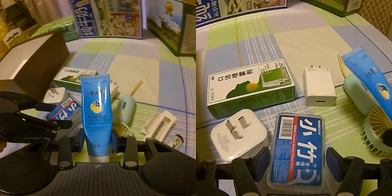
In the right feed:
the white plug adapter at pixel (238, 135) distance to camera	163 mm
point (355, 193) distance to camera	57 mm
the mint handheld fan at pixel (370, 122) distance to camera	176 mm
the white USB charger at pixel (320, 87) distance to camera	212 mm
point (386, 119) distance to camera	176 mm
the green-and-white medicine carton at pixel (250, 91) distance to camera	193 mm
